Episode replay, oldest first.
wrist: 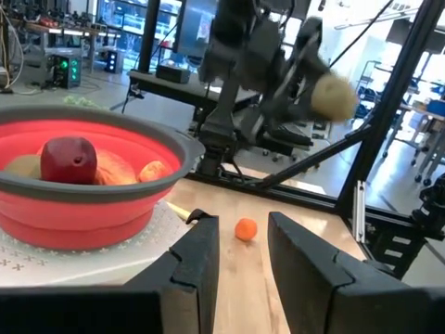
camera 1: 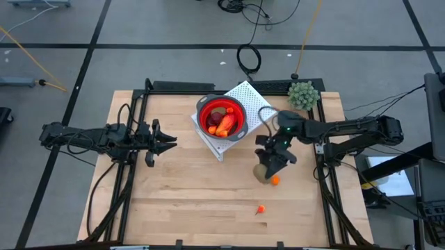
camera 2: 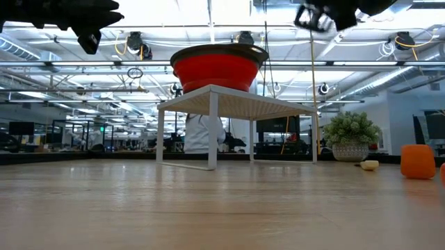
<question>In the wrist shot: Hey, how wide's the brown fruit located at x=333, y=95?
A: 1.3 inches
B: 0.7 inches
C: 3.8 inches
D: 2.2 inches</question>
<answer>D</answer>
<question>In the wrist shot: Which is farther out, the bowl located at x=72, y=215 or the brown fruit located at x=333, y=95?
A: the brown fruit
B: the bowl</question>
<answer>A</answer>
